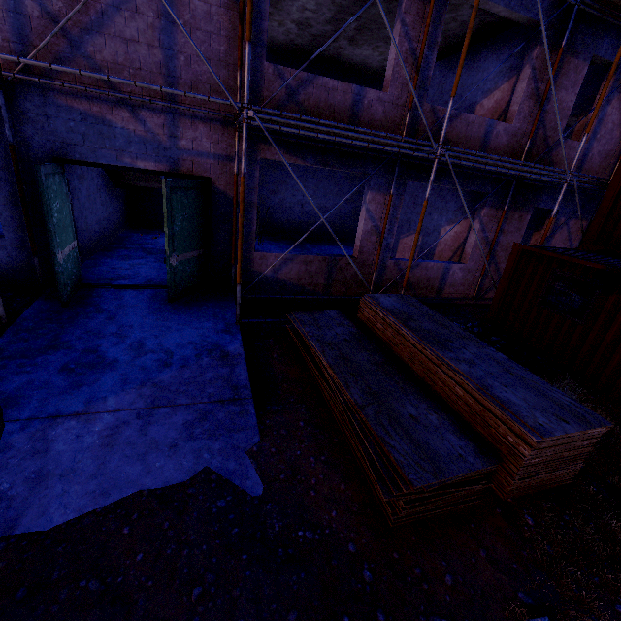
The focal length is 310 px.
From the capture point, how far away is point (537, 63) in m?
8.16

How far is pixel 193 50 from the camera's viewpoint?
6051 millimetres

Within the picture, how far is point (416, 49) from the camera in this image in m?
7.19

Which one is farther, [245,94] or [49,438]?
[245,94]

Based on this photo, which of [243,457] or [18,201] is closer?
[243,457]

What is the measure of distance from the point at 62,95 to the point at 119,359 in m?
5.04

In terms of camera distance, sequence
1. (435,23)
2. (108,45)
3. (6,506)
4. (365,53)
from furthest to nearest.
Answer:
1. (365,53)
2. (435,23)
3. (108,45)
4. (6,506)

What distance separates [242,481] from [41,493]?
2.06 meters

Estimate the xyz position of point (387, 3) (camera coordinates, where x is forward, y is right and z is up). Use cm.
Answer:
(871, 216, 862)

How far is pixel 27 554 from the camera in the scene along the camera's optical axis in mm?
2768

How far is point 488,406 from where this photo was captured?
390 cm

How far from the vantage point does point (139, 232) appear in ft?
42.5

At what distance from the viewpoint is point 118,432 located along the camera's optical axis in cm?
402

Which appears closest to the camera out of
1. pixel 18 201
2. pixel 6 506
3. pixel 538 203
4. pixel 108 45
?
pixel 6 506

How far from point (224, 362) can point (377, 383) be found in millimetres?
2717

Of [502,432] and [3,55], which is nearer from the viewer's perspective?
[502,432]

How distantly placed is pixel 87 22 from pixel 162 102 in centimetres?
158

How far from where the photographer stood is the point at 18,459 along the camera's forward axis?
352 cm

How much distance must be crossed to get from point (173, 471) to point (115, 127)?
6474 millimetres

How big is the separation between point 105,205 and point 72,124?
5077 mm

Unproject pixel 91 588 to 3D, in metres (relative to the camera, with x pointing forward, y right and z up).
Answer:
(2.60, -1.83, -2.33)

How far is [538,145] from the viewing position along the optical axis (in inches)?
360

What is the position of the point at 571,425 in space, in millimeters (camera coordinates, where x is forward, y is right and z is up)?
(3568, 2994, -1321)
